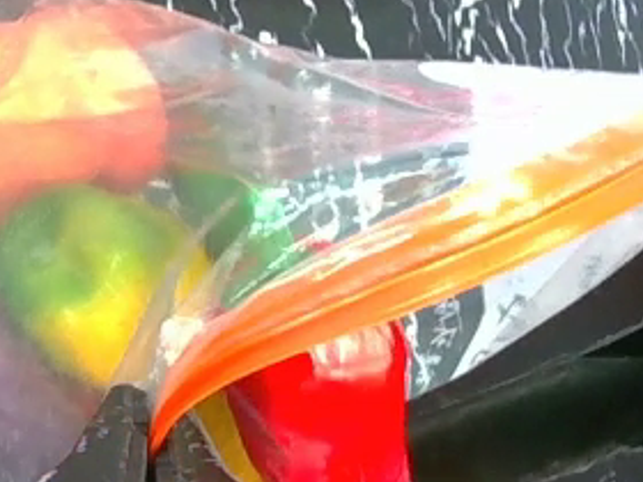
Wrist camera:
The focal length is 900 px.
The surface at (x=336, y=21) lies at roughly 540 mm from the camera.
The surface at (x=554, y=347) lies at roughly 201 mm from the camera.
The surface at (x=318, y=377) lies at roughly 162 mm from the camera.
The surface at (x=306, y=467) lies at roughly 170 mm from the camera.
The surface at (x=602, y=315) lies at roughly 200 mm from the camera.
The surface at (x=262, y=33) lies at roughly 496 mm from the camera.
